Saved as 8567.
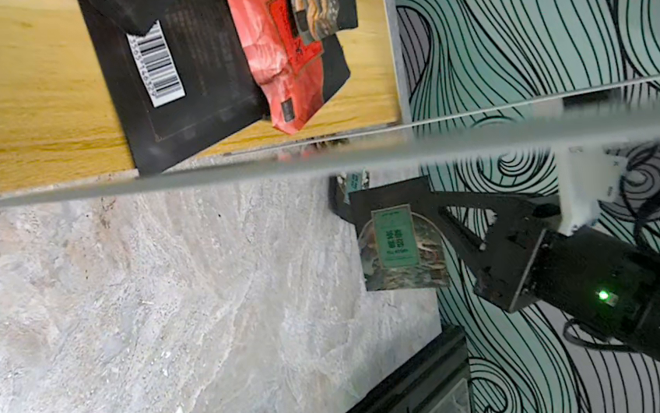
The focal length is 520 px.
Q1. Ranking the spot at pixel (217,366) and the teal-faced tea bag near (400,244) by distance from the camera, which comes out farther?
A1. the teal-faced tea bag near (400,244)

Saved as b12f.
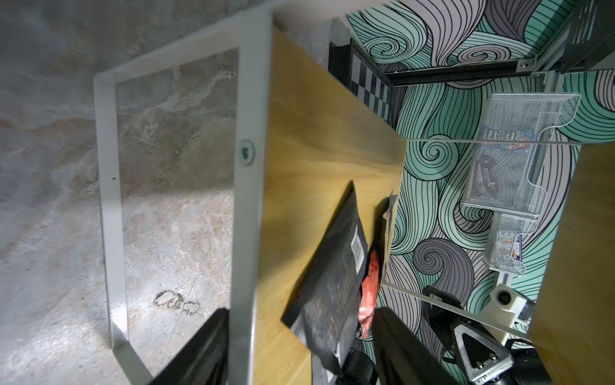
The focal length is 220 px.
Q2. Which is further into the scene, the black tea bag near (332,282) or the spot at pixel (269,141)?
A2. the black tea bag near (332,282)

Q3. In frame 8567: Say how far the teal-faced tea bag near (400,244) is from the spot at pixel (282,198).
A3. approx. 16.2 centimetres

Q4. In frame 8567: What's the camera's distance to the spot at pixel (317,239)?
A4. approx. 56.8 centimetres

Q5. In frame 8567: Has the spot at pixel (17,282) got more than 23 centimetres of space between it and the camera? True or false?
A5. true

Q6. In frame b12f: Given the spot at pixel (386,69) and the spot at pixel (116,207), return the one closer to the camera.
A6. the spot at pixel (116,207)

